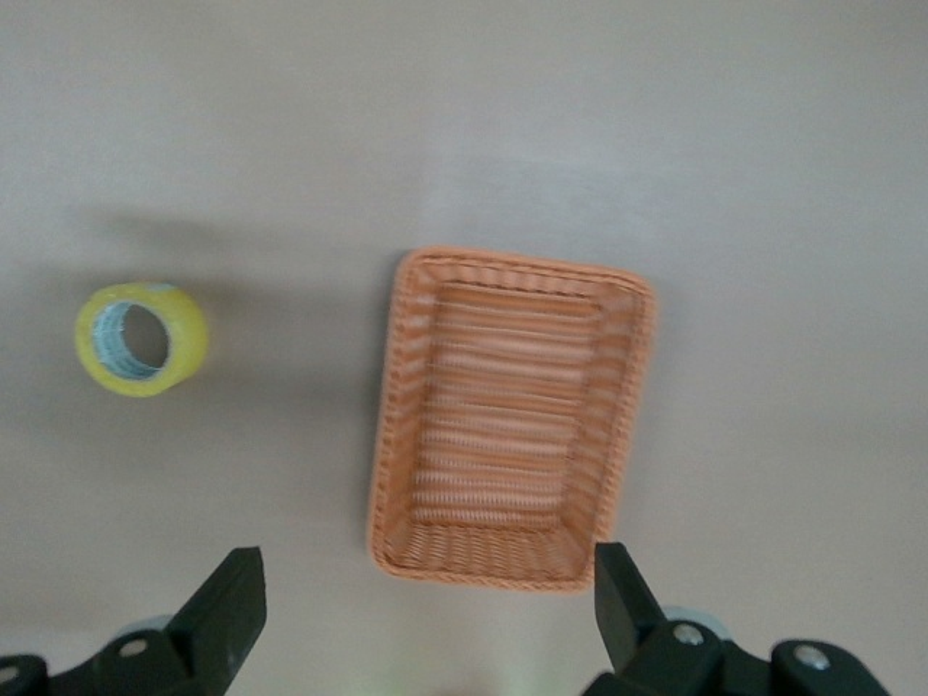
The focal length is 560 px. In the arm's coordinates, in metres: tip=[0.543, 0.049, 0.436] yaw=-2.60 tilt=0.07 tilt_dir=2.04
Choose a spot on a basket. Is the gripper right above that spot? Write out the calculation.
Basket: pixel (516, 354)
Spot straight below the gripper: (455, 332)
Gap right in the image ≈ 0.064 m
Gap up in the image ≈ -0.025 m
Image right, in the arm's axes = (cos(yaw), sin(yaw)) = (cos(-2.60), sin(-2.60)) = (-0.857, -0.516)
Image up, in the arm's axes = (-sin(yaw), cos(yaw)) = (0.516, -0.857)
Move = gap right × image right + gap up × image up = 0.064 × (-0.857, -0.516) + (-0.025) × (0.516, -0.857) = (-0.068, -0.012) m
Target = tip + move = (0.543, 0.049) + (-0.068, -0.012) = (0.475, 0.037) m
Distance to move = √((-0.068)² + (-0.012)²) = 0.069 m
Lined up (within 0.02 m)? 0.069 ≥ 0.02, so no
